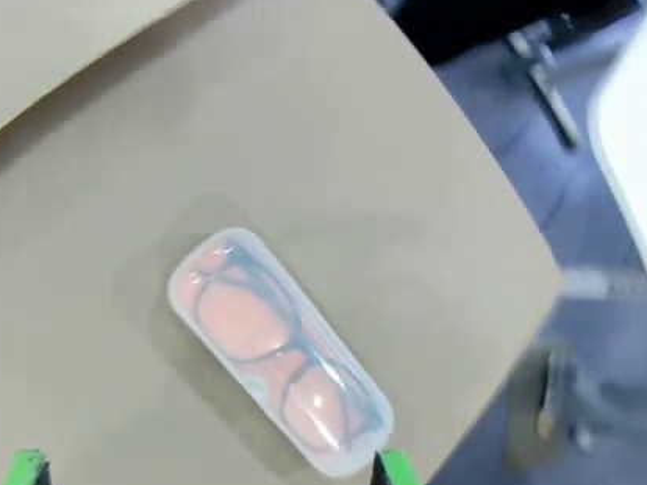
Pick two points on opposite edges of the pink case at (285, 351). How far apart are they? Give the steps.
True size ≈ 6.4 cm
Edges: (243, 389), (323, 318)
Size in pixels = √((323 - 243)² + (389 - 318)²) = 107 px
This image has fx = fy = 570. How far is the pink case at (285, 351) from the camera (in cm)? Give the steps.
Distance from the camera = focal length × true size / size in pixels = 570 × 6.4 / 107 = 34.1 cm
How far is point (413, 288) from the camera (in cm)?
37.2
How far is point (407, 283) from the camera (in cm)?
36.9
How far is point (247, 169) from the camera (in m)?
0.326
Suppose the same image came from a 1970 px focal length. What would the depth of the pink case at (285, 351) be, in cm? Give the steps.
Distance from the camera = focal length × true size / size in pixels = 1970 × 6.4 / 107 = 117.8 cm
